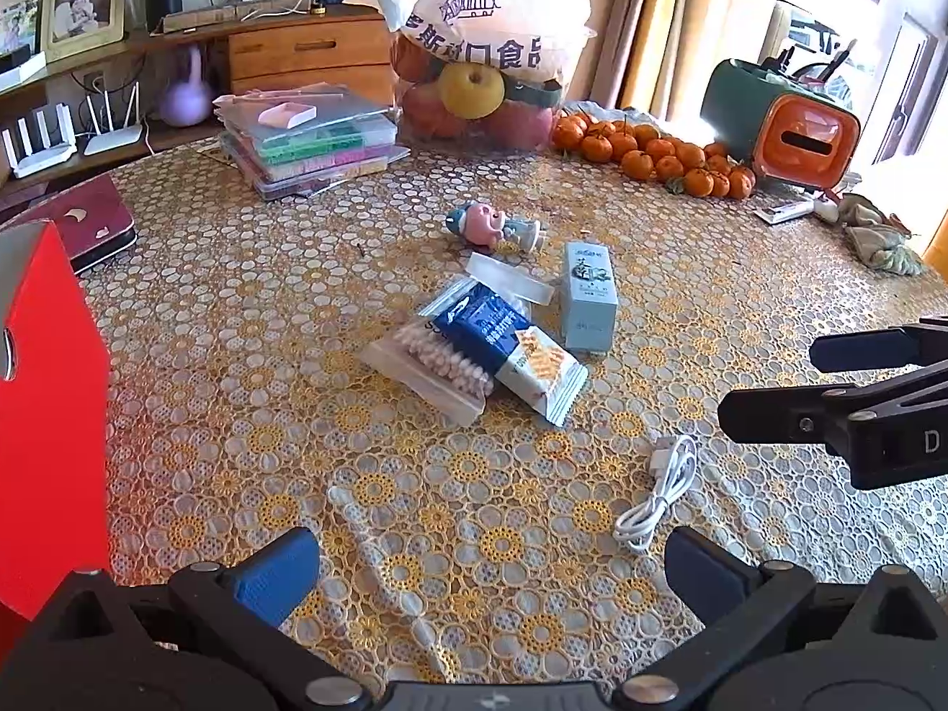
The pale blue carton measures 3.5 centimeters across.
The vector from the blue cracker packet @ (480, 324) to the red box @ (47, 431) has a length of 22.6 centimeters.
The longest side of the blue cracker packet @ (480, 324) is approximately 9.6 centimeters.
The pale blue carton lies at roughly 33.9 centimeters from the camera.
